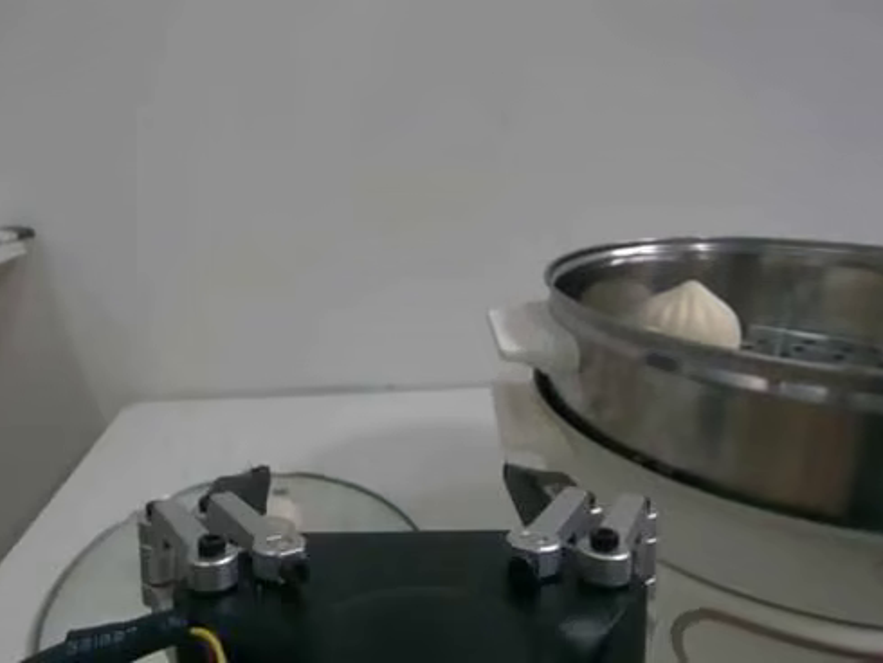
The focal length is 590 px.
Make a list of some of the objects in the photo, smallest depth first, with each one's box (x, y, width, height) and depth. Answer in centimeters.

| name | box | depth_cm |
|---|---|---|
| white steamed bun | [634, 279, 107, 71] | 42.2 |
| glass lid | [36, 472, 380, 177] | 43.7 |

